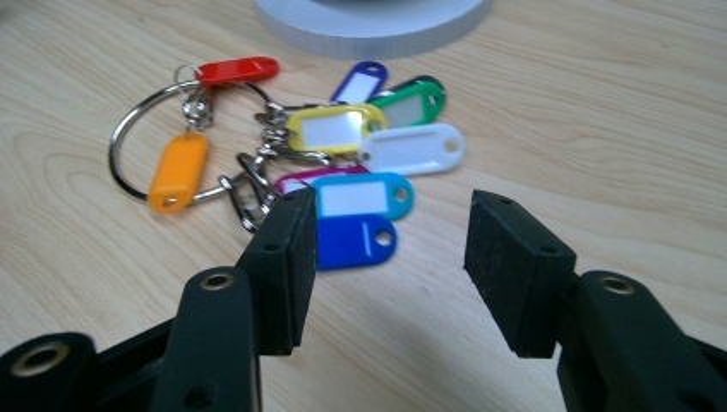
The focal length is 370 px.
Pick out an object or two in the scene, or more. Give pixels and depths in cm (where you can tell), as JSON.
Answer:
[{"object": "metal ring", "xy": [129, 143]}, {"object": "red tag", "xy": [237, 71], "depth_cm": 20.8}, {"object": "orange tag", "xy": [177, 172], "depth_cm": 17.1}, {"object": "blue tags", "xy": [357, 239], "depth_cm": 15.3}]

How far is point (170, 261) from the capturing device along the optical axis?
0.158m

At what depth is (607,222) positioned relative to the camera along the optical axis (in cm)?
15.8

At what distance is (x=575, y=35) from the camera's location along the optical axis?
0.733 feet

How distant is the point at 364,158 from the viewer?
17.1 centimetres

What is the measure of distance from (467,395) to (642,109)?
17.0cm

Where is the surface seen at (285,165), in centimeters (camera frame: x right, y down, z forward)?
(-3.7, -2.0, 18.1)

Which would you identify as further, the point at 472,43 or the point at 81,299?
the point at 472,43

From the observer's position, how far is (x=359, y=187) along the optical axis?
6.42 inches

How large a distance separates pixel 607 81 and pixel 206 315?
229 mm

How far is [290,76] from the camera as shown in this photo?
0.216 metres

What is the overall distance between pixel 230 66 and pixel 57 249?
4.90 inches

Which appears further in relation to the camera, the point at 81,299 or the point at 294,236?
the point at 81,299

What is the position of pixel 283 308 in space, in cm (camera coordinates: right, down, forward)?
(-1.6, 2.1, 7.6)

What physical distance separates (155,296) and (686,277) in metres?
0.211

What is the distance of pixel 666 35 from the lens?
0.220 metres

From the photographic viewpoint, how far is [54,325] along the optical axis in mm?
145

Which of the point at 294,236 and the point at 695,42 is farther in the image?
the point at 695,42
